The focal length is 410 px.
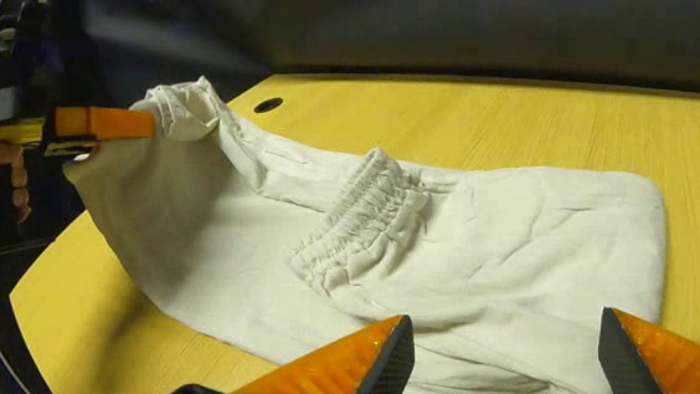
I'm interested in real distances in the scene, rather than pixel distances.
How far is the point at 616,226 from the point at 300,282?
0.835ft

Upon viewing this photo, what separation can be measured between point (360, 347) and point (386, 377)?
17 millimetres

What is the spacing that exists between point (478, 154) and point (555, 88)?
197 mm

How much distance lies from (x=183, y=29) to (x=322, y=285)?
0.75 m

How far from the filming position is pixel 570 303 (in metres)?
0.21

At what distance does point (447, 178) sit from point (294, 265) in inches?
6.63

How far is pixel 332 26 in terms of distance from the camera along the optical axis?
2.031ft

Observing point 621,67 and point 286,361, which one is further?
point 621,67

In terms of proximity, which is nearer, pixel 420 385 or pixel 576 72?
pixel 420 385

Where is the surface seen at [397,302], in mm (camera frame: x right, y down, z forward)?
(27, 77, 252)

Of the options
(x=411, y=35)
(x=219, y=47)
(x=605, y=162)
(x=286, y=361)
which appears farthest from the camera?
(x=219, y=47)

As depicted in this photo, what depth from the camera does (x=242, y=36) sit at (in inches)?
29.11

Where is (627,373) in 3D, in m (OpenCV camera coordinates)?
(0.078, 0.066, 0.091)

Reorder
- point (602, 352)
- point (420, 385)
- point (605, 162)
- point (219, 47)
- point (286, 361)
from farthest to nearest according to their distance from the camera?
point (219, 47)
point (605, 162)
point (286, 361)
point (420, 385)
point (602, 352)

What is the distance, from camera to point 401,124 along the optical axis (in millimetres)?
531

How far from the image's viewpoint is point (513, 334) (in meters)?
0.20

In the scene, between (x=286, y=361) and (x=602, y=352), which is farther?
(x=286, y=361)

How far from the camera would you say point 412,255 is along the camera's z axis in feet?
1.02

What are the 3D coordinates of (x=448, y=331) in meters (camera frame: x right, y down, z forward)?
(0.054, 0.094, 0.228)

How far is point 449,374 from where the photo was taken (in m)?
0.21

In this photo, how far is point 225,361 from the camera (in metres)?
0.30

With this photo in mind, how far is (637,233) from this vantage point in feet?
0.73

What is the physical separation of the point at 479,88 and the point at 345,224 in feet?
1.24
